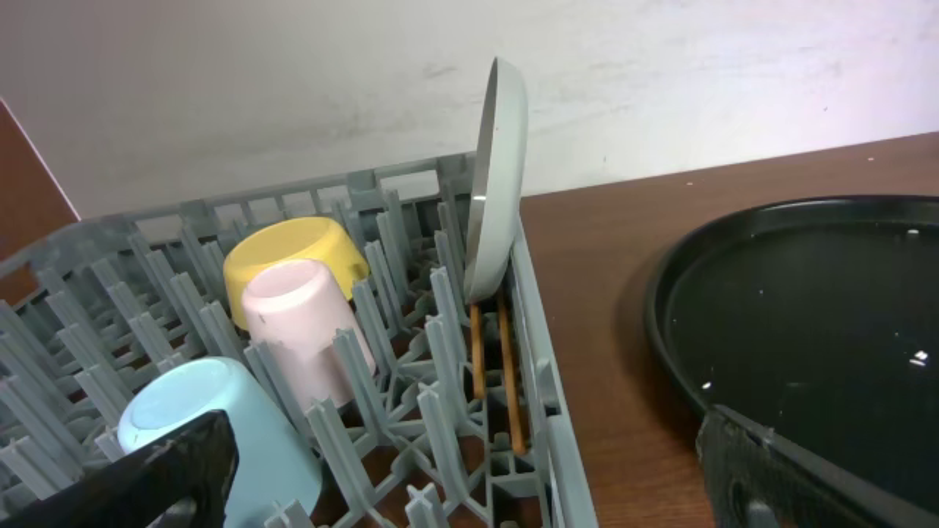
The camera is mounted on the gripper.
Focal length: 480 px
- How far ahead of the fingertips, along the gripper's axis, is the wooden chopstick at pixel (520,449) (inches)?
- around 4.7 inches
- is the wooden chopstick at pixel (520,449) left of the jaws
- no
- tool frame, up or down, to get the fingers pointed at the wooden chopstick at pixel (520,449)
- down
